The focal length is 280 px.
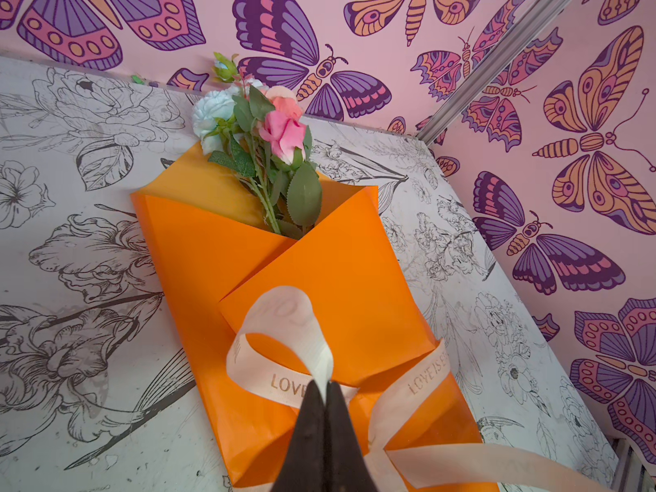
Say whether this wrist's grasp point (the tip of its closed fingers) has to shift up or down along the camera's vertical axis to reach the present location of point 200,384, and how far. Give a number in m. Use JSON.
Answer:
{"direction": "down", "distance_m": 0.050}

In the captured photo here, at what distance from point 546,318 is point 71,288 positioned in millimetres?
802

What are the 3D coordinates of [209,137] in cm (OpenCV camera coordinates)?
(-14.5, -12.5, 33.4)

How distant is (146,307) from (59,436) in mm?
93

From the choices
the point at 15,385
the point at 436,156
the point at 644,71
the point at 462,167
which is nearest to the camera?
the point at 15,385

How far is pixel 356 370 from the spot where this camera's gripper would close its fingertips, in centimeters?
16.5

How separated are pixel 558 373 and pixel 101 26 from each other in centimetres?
87.4

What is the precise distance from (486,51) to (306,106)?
1.416 feet

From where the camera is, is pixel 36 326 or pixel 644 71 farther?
pixel 644 71

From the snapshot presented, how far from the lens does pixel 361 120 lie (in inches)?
24.84

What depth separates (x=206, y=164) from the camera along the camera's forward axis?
0.340 metres

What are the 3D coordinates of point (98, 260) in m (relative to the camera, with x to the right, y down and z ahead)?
(-0.202, 0.012, 0.239)

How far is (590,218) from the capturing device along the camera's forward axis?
54.4cm

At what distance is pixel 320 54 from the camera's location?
0.462m

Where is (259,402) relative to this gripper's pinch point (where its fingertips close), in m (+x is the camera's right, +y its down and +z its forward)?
(-0.051, 0.066, 0.123)

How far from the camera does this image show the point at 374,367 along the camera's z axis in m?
0.254

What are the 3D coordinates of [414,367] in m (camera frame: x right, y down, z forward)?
(0.078, 0.103, 0.253)

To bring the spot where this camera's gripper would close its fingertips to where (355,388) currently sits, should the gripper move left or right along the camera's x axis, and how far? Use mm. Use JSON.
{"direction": "right", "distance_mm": 26}

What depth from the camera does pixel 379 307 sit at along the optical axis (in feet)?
0.894

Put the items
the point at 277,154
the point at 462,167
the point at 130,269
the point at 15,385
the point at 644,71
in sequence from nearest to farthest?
the point at 15,385 → the point at 130,269 → the point at 277,154 → the point at 644,71 → the point at 462,167

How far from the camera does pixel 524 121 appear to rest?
60.9 centimetres

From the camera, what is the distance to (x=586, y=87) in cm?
52.9

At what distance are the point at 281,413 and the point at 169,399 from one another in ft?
0.298

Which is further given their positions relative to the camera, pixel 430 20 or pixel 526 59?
pixel 526 59

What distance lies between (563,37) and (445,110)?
241 millimetres

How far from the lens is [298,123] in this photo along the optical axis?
311mm
